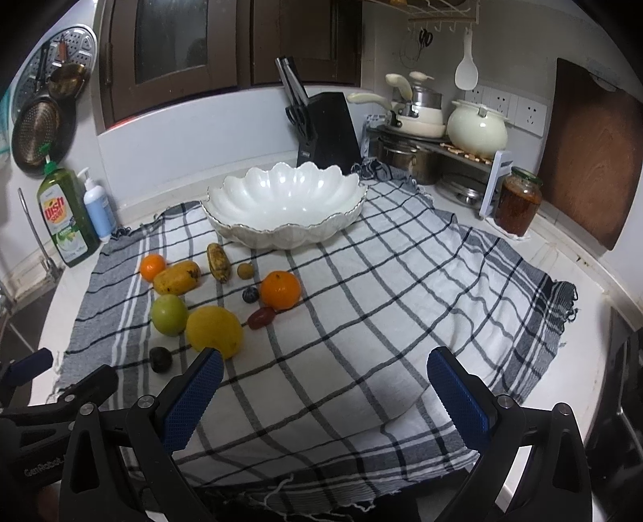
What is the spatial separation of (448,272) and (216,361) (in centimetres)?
34.2

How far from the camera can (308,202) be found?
48.8cm

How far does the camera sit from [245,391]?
211 millimetres

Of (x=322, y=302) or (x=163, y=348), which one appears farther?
(x=322, y=302)

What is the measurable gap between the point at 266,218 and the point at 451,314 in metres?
0.352

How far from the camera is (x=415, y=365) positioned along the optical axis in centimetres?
23.4

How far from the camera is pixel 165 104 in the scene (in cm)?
39.8

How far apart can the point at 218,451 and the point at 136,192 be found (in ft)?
1.975

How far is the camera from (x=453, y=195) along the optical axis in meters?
0.589

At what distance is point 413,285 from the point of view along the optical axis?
0.323m

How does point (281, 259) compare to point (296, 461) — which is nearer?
point (296, 461)

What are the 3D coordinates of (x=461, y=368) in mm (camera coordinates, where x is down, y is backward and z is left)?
(36, -83, -54)

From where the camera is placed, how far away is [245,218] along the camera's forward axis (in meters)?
0.443

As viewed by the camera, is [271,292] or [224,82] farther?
[224,82]

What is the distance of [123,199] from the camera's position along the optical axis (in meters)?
0.447

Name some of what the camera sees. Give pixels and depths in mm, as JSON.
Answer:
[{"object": "woven cotton cloth", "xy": [394, 304], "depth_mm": 297}, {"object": "glossy white ceramic bowl", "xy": [283, 200], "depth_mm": 492}, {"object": "smooth red grape-like fruit", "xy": [261, 317], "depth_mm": 265}]

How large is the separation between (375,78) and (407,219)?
0.521 m

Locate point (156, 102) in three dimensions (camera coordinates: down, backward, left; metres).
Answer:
(-0.421, -0.383, 0.408)
